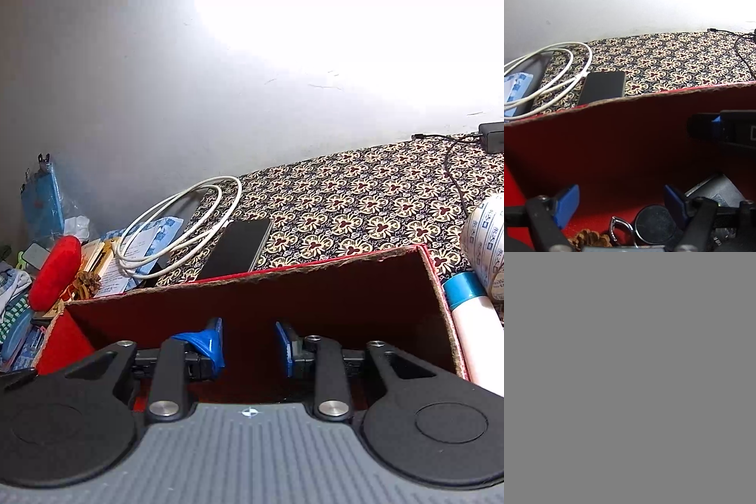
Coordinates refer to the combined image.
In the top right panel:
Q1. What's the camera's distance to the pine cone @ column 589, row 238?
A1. Estimated at 170 millimetres.

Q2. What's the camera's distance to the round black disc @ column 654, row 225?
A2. Estimated at 193 millimetres.

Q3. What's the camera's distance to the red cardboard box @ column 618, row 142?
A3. Estimated at 186 millimetres.

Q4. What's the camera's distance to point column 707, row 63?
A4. Estimated at 404 millimetres.

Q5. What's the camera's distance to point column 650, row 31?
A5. Estimated at 508 millimetres.

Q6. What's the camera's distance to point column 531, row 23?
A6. Estimated at 449 millimetres.

